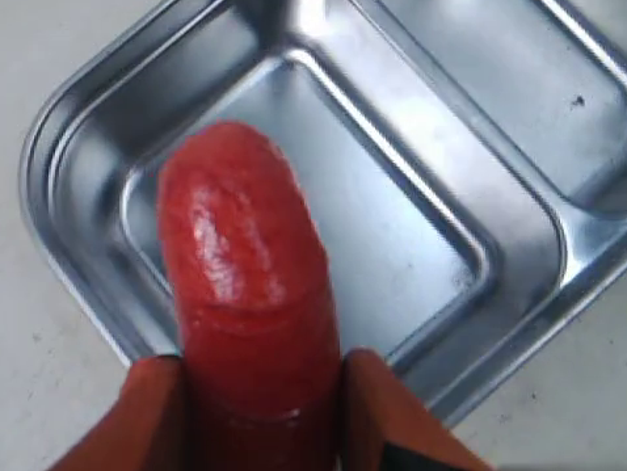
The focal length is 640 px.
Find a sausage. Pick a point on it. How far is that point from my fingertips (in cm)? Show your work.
Where the fingertips would meet: at (265, 404), depth ≈ 12.0 cm
Sausage: at (242, 248), depth ≈ 9.5 cm
Ahead = object depth - fingertip depth = 9.5 - 12.0 = -2.5 cm
Right of the fingertips ≈ -0.4 cm
Down from the fingertips ≈ -2.9 cm
Total distance = √(ahead² + right² + down²) = √((-2.5)² + (-0.4)² + (-2.9)²) = 3.8 cm
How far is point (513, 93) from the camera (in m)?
0.252
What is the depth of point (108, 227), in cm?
24.8
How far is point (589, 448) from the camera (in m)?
0.230
